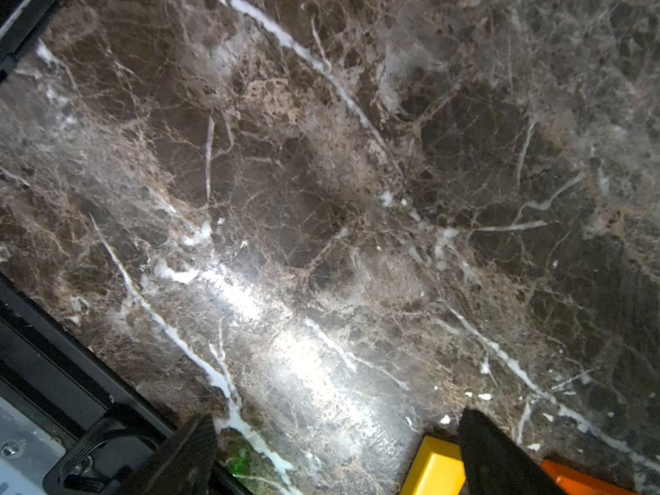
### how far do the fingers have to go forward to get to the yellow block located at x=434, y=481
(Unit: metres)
0.047

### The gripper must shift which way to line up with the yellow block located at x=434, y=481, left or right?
right

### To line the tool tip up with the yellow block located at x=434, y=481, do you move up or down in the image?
down

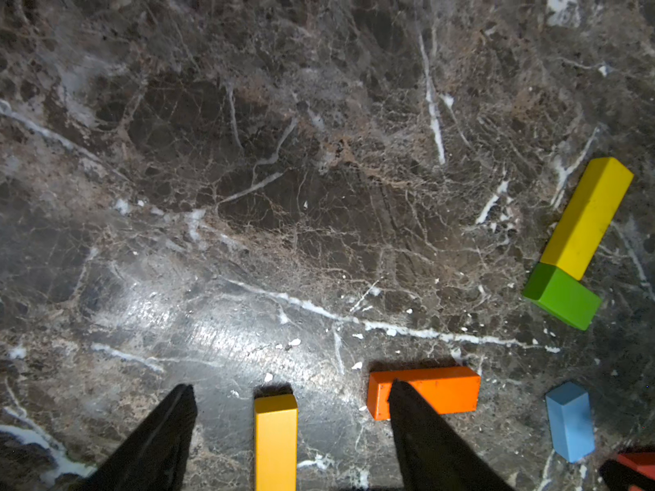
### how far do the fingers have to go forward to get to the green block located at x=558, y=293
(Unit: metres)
0.116

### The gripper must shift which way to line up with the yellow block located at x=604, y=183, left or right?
right

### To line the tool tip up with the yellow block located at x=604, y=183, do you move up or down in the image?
up

